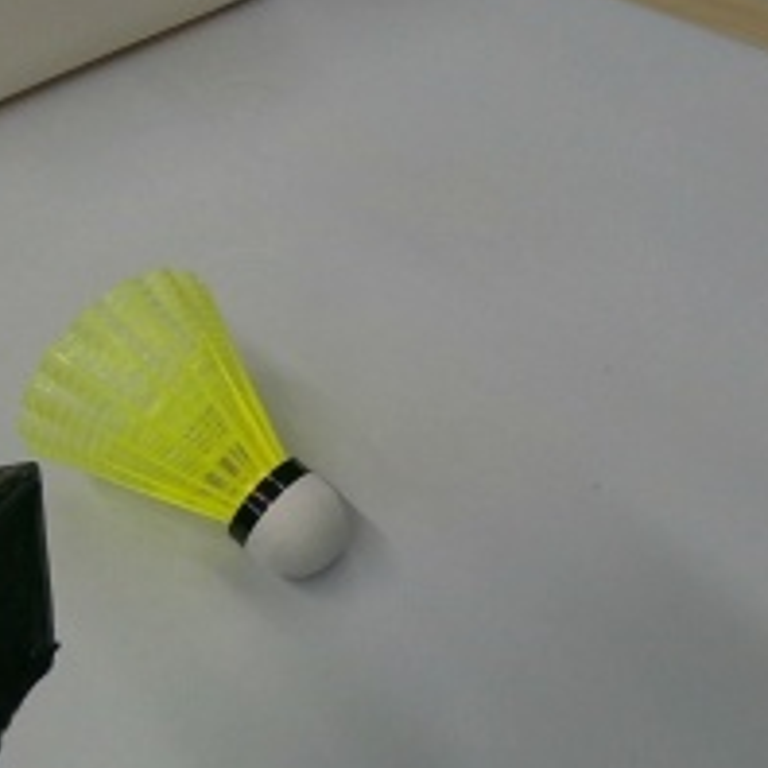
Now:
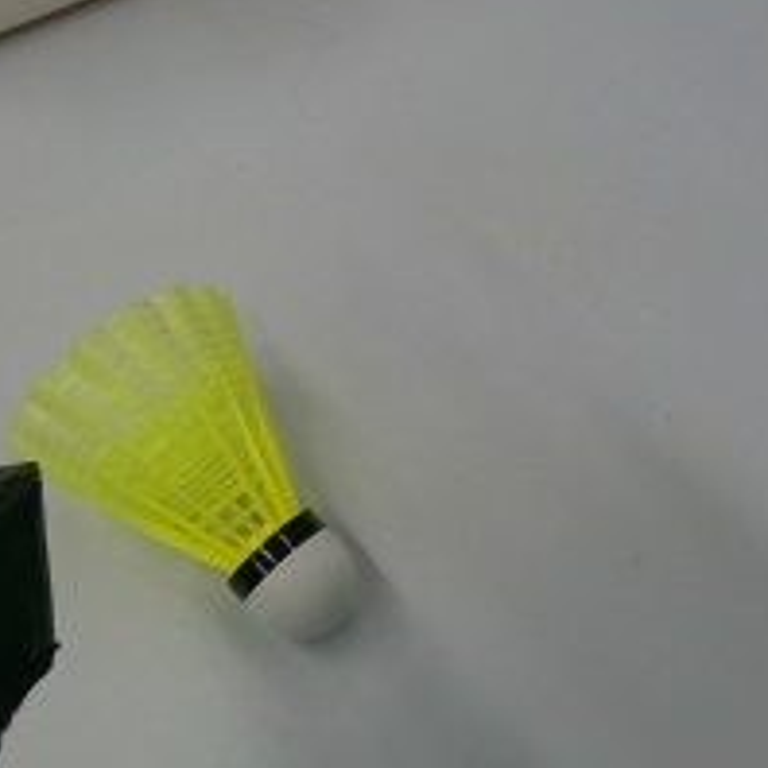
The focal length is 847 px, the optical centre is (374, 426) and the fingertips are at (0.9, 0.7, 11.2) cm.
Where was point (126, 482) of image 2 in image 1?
[128, 441]
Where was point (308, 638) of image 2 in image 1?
[304, 575]
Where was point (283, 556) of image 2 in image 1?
[276, 496]
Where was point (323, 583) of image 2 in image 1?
[317, 518]
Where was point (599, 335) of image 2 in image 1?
[540, 309]
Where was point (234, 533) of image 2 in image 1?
[229, 481]
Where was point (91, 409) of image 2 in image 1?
[95, 374]
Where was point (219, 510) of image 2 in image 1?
[215, 459]
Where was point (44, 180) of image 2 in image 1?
[23, 227]
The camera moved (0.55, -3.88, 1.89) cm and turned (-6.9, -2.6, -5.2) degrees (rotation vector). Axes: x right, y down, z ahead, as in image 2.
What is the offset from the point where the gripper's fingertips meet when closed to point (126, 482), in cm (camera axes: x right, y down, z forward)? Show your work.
Match in image 1: (128, 441)
Lens distortion: small
Corrected for the turn = (128, 441) rotated by (6.9, 2.6, 5.2) degrees = (172, 319)
Shift in y = 319 - 482 = -163 px
Pixels from centre = 319 - 426 = -107 px
Depth = (focal length × move down - pixels from centre × move ahead) / shift = (847 × (-3.88) - (-107) × 1.89) / (-163) = (-3286.36 - (-202.23)) / (-163) = -3084.13 / (-163) = 18.9 cm
Right of the camera = (x - centre x) × depth / focal length = (126 - 374) × 18.9 / 847 = -5.5 cm
Down from the camera = (y - centre y) × depth / focal length = (482 - 426) × 18.9 / 847 = 1.2 cm
Offset = (right, down, depth) - fingertips = (-5.5, 1.2, 18.9) - (0.9, 0.7, 11.2) = (-6.4, 0.5, 7.7) cm
Between the fingers? no
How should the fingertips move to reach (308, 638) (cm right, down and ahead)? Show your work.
Match in image 1: (304, 575)
Lens distortion: small
Corrected for the turn = (304, 575) rotated by (6.9, 2.6, 5.2) degrees = (335, 466)
Shift in y = 466 - 638 = -172 px
Pixels from centre = 466 - 426 = 40 px
Depth = (focal length × move down - pixels from centre × move ahead) / shift = (847 × (-3.88) - 40 × 1.89) / (-172) = (-3286.36 - 75.6) / (-172) = -3361.96 / (-172) = 19.5 cm
Right of the camera = (x - centre x) × depth / focal length = (308 - 374) × 19.5 / 847 = -1.5 cm
Down from the camera = (y - centre y) × depth / focal length = (638 - 426) × 19.5 / 847 = 4.9 cm
Offset = (right, down, depth) - fingertips = (-1.5, 4.9, 19.5) - (0.9, 0.7, 11.2) = (-2.4, 4.2, 8.3) cm
Between the fingers? no
